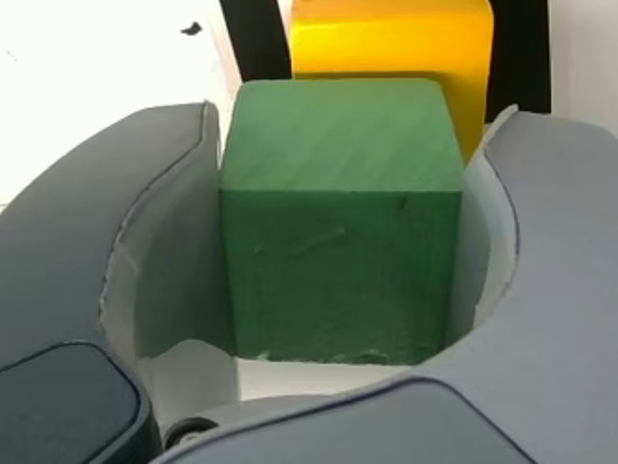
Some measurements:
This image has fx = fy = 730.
Question: Depth ordering question: the spot at (392, 60) in front of the spot at (4, 123) relative to the camera? True or false?
Answer: true

Question: How far does the spot at (69, 62) lie from the point of view of this shot? Round it. Don't use digits.
Answer: twenty-four centimetres

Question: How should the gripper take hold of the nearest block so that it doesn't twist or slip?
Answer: Close the jaws evenly on its two opposite flat sides before lifting.

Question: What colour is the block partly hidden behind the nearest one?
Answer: It is yellow-orange.

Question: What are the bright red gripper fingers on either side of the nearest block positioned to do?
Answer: The fingers are grey rather than bright red, and they are positioned to grasp the block between them.

Question: What is the depth value of the yellow cube seen at (394, 36)? Round it. Don't use digits.
Answer: fifteen centimetres

Question: Which is closer to where the photo was taken from, the spot at (568, 41) or the green cube seen at (336, 221)?
Answer: the green cube seen at (336, 221)

